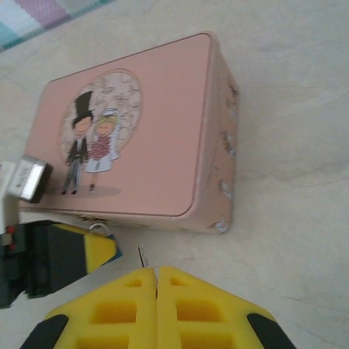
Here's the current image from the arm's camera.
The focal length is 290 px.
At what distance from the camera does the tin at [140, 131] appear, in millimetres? 260 millimetres
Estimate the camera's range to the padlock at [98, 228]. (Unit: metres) 0.292 metres
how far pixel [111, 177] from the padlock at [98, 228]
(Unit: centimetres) 6.5 centimetres
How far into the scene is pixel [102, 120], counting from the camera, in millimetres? 290 millimetres
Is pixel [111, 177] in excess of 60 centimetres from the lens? nope
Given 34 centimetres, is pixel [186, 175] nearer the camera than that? yep
